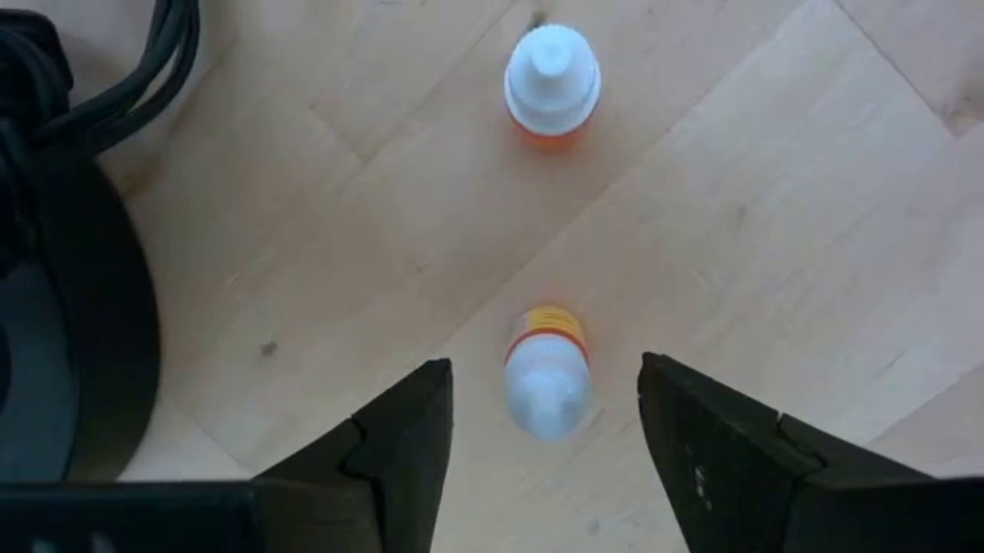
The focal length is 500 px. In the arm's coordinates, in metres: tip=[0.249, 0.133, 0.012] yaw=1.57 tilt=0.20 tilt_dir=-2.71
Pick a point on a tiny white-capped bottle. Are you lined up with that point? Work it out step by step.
Tiny white-capped bottle: pixel (548, 378)
Going straight down, the gripper lands at: (542, 368)
Gap right in the picture: about 0.001 m
Gap up in the picture: about 0.002 m
Picture right, in the arm's axes = (cos(yaw), sin(yaw)) = (cos(1.57), sin(1.57)) = (0.001, 1.000)
Picture up, in the arm's axes = (-sin(yaw), cos(yaw)) = (-1.000, 0.001)
Move = gap right * picture right + gap up * picture up = 0.001 * (0.001, 1.000) + 0.002 * (-1.000, 0.001) = (-0.002, 0.001) m
New position = tip + move = (0.249, 0.133) + (-0.002, 0.001) = (0.247, 0.134) m
Distance to move = sqrt((-0.002)^2 + 0.001^2) = 0.002 m
Lined up (within 0.02 m)? 0.002 < 0.02, so yes
